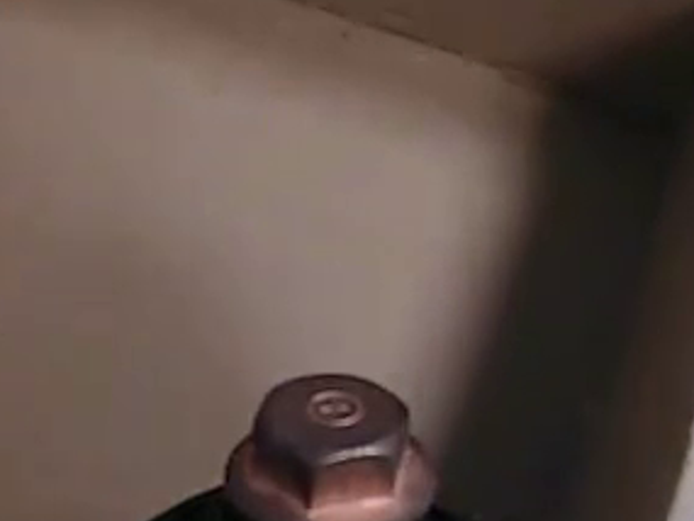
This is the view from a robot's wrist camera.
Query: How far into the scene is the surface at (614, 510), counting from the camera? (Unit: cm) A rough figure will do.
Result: The surface at (614, 510) sits about 14 cm away.
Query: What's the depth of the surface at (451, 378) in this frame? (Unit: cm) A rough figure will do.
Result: Roughly 18 cm from the viewpoint.
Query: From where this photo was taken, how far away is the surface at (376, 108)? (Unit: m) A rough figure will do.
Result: I'd say 0.20 m.
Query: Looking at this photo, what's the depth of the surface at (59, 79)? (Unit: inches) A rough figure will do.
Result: About 8 in.
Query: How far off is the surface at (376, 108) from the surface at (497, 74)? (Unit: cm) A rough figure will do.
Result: roughly 2 cm
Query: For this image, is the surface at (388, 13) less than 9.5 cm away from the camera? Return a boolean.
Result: false
